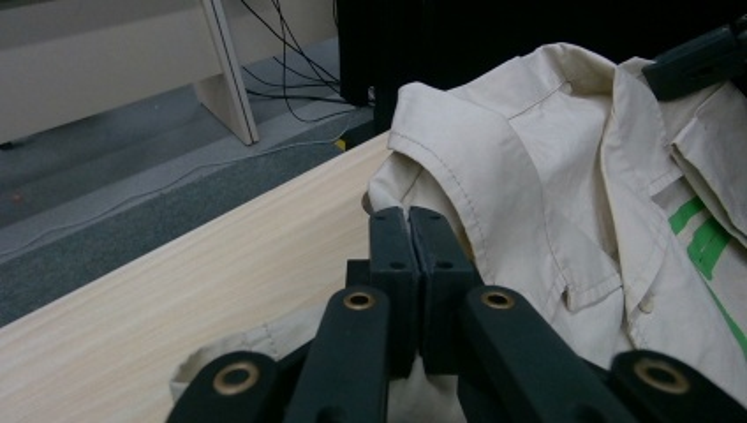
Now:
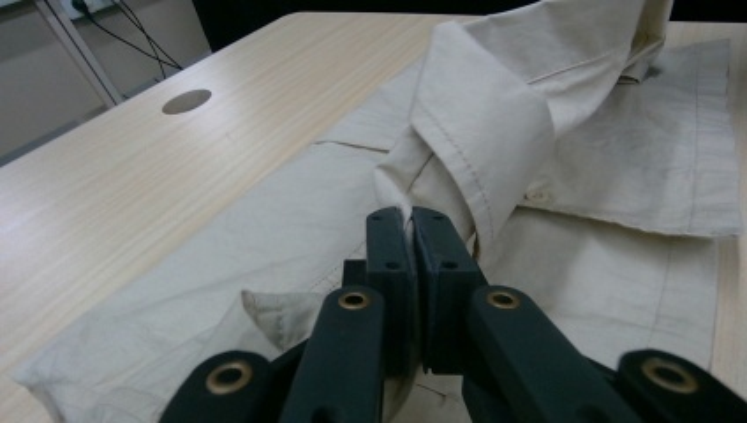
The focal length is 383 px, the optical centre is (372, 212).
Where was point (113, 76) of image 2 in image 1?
[238, 48]
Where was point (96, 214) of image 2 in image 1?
hidden
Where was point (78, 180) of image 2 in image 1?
[280, 299]
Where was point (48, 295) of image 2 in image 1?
out of view
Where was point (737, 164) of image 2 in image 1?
out of view
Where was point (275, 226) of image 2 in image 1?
out of view
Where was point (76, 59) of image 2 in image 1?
[212, 26]
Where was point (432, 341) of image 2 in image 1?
on the gripper
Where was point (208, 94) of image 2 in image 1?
hidden
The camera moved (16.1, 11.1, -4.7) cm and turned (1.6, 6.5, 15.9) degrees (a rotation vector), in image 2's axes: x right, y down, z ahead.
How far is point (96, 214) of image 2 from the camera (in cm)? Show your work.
Same point in image 1: hidden, so can't triangulate
Estimated depth ≈ 26.2 cm
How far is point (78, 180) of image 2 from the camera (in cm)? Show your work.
Same point in image 1: (280, 299)
Lens distortion: small
With the camera's turn undone = (280, 299) rotated by (-1.6, -6.5, -15.9) degrees = (263, 342)
Parallax in x = 263 - 78 = 185 px
Pixels from centre = 263 - 372 = -109 px
Depth = (focal length · move right - pixels from centre · move ahead) / parallax = (383 · 16.1 - (-109) · (-4.7)) / 185 = (6166.3 - 512.3) / 185 = 5654 / 185 = 30.6 cm
